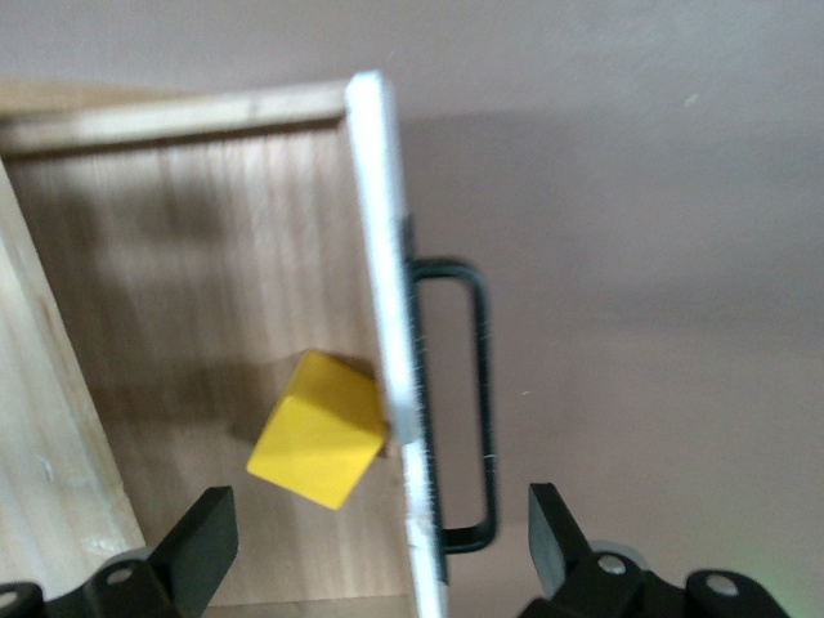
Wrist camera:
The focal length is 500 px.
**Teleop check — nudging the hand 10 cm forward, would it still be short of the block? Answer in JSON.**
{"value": false}

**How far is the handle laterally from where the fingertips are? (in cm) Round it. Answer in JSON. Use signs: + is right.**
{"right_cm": 4}

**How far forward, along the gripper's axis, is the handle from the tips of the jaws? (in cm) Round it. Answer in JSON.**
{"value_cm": 10}

